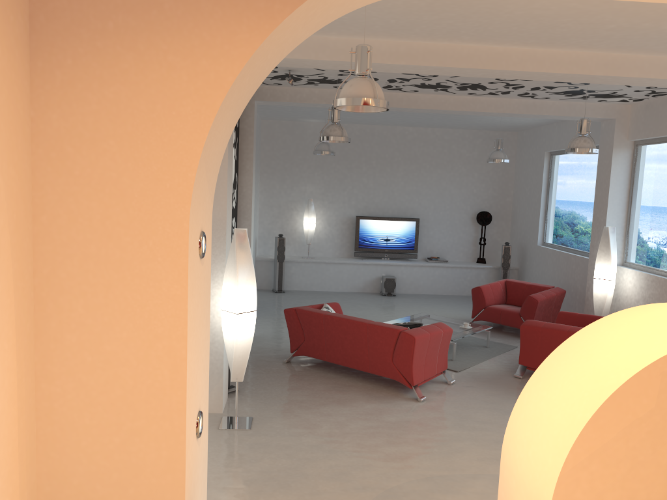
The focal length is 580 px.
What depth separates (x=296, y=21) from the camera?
1.99 meters

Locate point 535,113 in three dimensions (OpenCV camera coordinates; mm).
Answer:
(2837, -1920, 8128)

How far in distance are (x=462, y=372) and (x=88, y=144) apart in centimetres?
595

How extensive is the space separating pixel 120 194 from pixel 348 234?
10672mm

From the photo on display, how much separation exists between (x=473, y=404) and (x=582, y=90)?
4143 mm

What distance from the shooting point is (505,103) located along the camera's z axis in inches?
319

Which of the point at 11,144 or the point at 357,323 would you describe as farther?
the point at 357,323

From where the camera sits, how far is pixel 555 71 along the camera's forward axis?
5.29 m

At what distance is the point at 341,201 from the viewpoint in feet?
40.7

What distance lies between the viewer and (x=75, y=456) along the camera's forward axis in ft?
6.45

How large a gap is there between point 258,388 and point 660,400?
4.66 meters

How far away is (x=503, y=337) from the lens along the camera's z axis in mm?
8783

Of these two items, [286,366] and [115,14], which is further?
[286,366]

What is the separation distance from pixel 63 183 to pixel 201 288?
613 mm

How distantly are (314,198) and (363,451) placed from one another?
8087 mm

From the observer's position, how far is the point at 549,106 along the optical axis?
8.13 metres

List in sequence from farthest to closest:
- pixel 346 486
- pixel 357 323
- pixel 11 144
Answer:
pixel 357 323 > pixel 346 486 > pixel 11 144

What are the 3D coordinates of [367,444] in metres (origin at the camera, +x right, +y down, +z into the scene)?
(0.29, 1.67, 4.94)

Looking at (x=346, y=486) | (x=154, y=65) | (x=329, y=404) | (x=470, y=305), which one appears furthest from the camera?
(x=470, y=305)

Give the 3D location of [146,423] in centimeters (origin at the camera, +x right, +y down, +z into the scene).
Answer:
(-64, 59, 197)

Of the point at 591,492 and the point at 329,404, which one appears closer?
the point at 591,492

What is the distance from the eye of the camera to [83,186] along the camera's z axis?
1866 millimetres

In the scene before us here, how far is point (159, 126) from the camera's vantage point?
73.2 inches
